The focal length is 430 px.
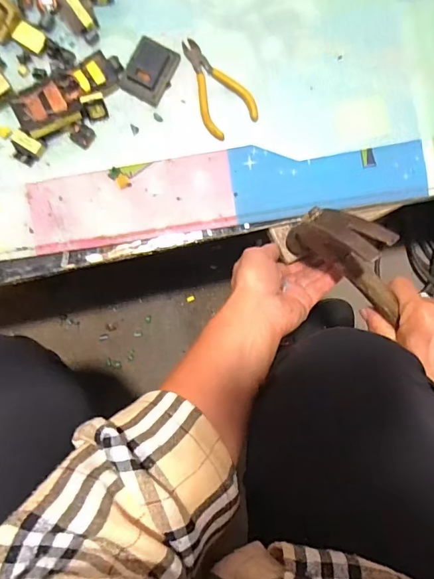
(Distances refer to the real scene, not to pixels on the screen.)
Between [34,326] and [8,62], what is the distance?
40.2 centimetres

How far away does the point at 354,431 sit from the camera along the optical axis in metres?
0.32

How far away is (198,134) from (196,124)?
11mm

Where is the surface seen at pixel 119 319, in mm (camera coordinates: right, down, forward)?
(-163, 51, 712)

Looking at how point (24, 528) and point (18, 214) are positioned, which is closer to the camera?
point (24, 528)

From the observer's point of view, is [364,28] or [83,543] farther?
[364,28]

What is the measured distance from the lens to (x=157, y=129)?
1.432ft

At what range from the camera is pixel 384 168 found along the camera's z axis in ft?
1.47

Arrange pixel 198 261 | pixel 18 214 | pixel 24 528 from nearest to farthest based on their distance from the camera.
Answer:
pixel 24 528 → pixel 18 214 → pixel 198 261

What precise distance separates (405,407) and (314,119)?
29.5 cm

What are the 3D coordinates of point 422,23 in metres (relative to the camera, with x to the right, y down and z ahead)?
(0.219, -0.283, 0.453)

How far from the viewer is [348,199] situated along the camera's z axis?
447 millimetres

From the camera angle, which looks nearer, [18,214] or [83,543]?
[83,543]

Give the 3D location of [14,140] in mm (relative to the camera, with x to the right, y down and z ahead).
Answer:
(-198, -146, 418)

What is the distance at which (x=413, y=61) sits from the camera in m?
0.45

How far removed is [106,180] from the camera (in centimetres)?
43.0

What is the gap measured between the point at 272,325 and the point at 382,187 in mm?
205

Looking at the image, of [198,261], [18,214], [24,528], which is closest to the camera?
[24,528]

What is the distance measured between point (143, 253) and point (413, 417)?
0.942 feet

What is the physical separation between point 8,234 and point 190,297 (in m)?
0.34

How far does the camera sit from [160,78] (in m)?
0.42

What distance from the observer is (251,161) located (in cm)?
43.9

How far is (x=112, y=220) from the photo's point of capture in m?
0.43
